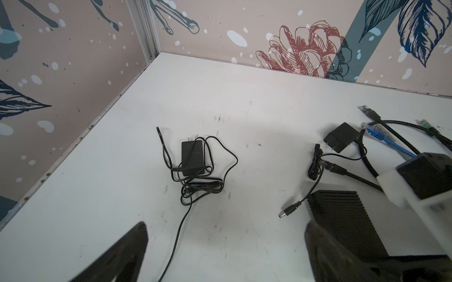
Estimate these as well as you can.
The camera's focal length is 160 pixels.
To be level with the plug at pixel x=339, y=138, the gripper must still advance 7.6 in.
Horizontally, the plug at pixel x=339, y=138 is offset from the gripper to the right.
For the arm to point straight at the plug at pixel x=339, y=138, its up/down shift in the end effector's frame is 1.7 in down.
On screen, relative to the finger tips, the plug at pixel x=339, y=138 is higher.
